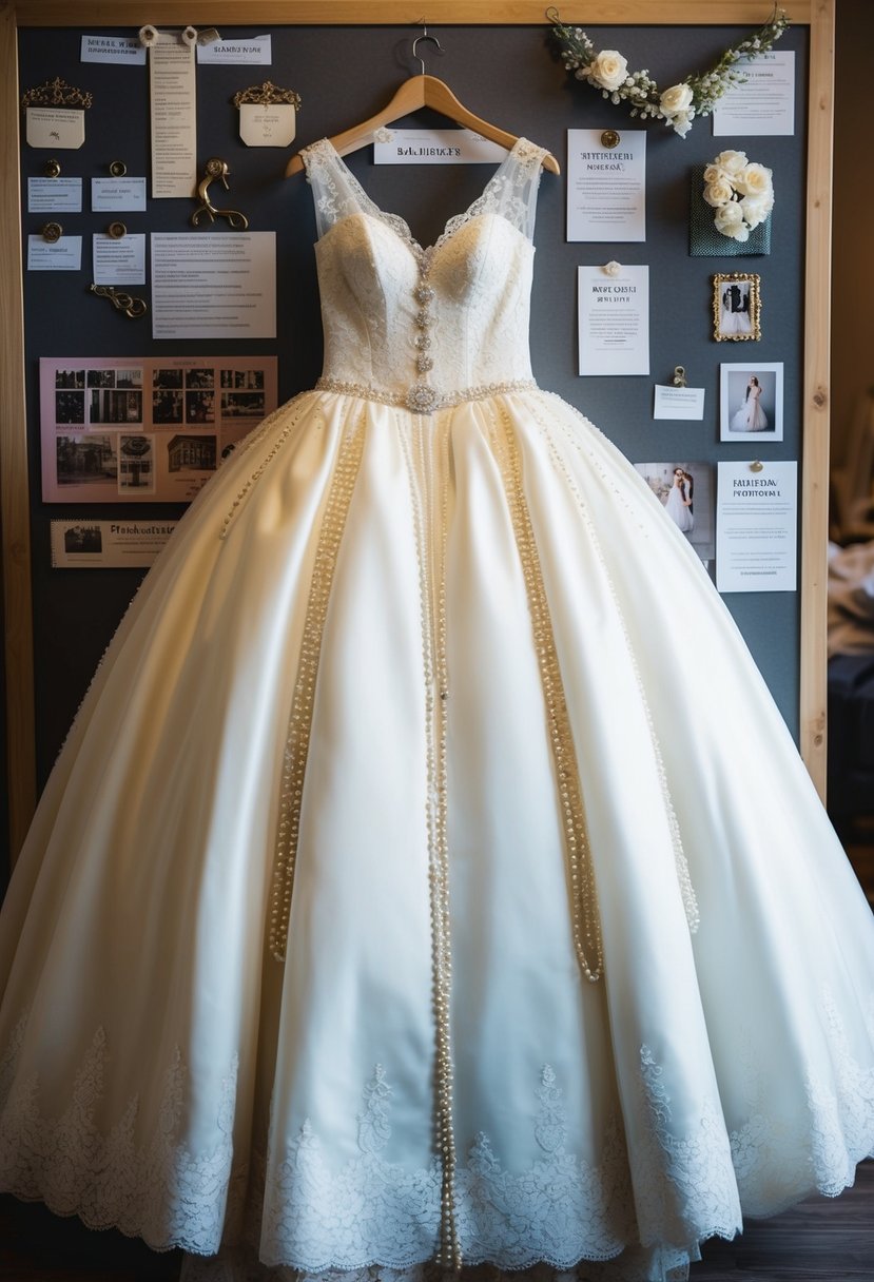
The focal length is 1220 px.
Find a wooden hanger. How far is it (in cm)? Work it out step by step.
Pixel: (411, 102)
Edge pixels: (289, 161), (547, 152)
Size in pixels = √((547 − 289)² + (161 − 152)²) = 258 px
Real size ≈ 41.5 cm
Distance from the camera = focal length × real size / size in pixels = 1220 × 41.5 / 258 = 196.2 cm
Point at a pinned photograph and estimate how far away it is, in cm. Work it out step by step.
Pixel: (685, 500)
Edge pixels: (664, 463), (714, 554)
Size in pixels = √((714 − 664)² + (554 − 463)²) = 104 px
Real size ≈ 17.8 cm
Distance from the camera = focal length × real size / size in pixels = 1220 × 17.8 / 104 = 208.8 cm
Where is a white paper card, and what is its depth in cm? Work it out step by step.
Pixel: (172, 117)
Edge pixels: (171, 34), (174, 195)
Size in pixels = √((174 − 171)² + (195 − 34)²) = 161 px
Real size ≈ 26.9 cm
Distance from the camera = focal length × real size / size in pixels = 1220 × 26.9 / 161 = 203.8 cm
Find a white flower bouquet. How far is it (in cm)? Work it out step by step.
Pixel: (737, 194)
Edge pixels: (731, 152), (744, 240)
Size in pixels = √((744 − 731)² + (240 − 152)²) = 89 px
Real size ≈ 14.7 cm
Distance from the camera = focal length × real size / size in pixels = 1220 × 14.7 / 89 = 201.5 cm
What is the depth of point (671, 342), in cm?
206.3
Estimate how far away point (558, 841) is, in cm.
152.2
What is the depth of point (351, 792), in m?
1.484
